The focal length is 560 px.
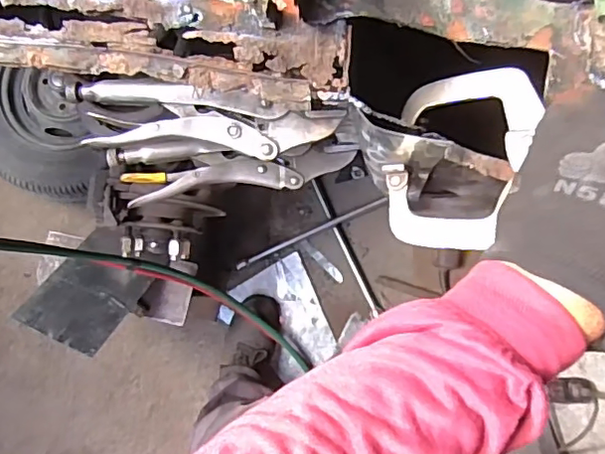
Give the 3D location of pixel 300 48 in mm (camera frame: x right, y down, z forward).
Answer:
(-2, -117, 363)

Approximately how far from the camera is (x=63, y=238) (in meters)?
1.112

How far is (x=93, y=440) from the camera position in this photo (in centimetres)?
133.9

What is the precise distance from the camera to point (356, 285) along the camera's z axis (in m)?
1.346

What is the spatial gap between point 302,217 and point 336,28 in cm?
99.5

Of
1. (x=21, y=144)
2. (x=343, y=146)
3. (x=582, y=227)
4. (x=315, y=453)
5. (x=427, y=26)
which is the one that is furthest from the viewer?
(x=21, y=144)

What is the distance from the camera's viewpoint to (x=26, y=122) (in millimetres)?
1275

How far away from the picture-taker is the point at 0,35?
0.326 meters

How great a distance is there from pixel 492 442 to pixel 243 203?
1.054 metres

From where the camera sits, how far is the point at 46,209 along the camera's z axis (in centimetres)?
139.2

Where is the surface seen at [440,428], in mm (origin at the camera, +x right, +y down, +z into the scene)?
(67, 99, 293)

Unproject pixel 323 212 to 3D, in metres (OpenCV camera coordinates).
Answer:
(0.046, -0.037, 1.358)

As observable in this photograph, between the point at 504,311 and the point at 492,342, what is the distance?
27mm

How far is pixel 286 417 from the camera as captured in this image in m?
0.301

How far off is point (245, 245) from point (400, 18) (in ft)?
3.237

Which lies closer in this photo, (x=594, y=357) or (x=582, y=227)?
(x=582, y=227)

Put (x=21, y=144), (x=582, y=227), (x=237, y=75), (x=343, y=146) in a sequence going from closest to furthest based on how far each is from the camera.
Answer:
(x=582, y=227) → (x=237, y=75) → (x=343, y=146) → (x=21, y=144)

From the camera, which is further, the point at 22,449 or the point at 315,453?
the point at 22,449

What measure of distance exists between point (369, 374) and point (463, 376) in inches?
1.85

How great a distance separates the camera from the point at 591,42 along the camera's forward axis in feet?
1.056

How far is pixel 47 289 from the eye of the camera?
3.271 feet

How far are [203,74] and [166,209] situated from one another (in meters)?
0.555

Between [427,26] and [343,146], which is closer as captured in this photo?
[427,26]
